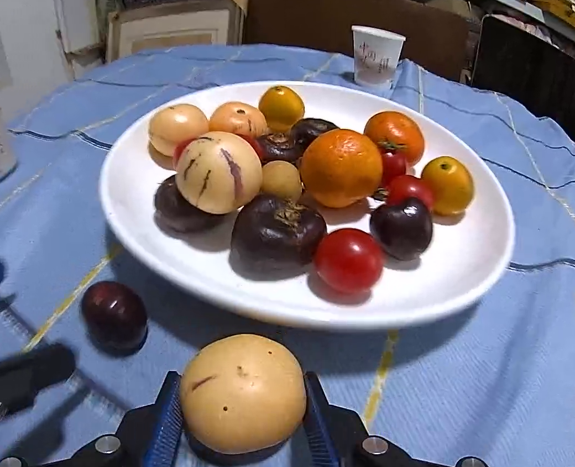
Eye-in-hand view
Along the viewing direction, how far away is the spot at pixel (419, 297), in inches? Answer in a sentence.
In this image, the depth of the spot at pixel (419, 297) is roughly 5.8 inches.

Point to a striped yellow melon, then give the depth in inches. (Use "null" if it's out of view.)
(219, 171), 5.6 inches

How far is it from the spot at pixel (361, 461) over to the dark red plum seen at (114, 315), in inches? Answer in a sentence. (Use "null" if it's out of view.)
As the crow flies, the spot at pixel (361, 461) to the dark red plum seen at (114, 315) is 4.2 inches.

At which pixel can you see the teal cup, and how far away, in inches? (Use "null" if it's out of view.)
null

Find a white plate. Give the pixel, then the depth in inches. (Use "null" if it's out of view.)
(463, 272), 6.1 inches

Is a paper cup in the frame? Yes or no?
yes

